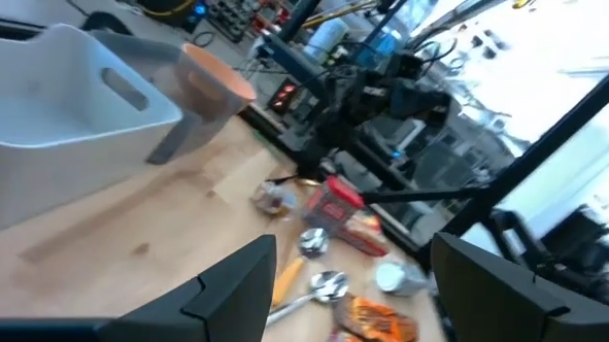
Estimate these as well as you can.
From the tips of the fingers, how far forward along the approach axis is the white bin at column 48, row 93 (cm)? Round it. About 25 cm
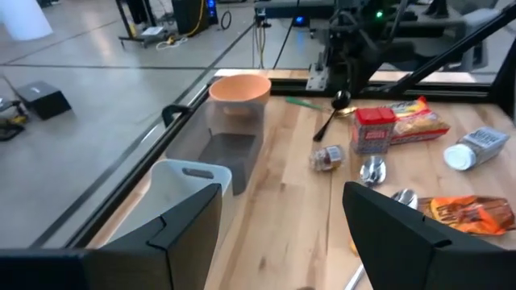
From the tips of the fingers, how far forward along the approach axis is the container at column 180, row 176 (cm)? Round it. About 29 cm
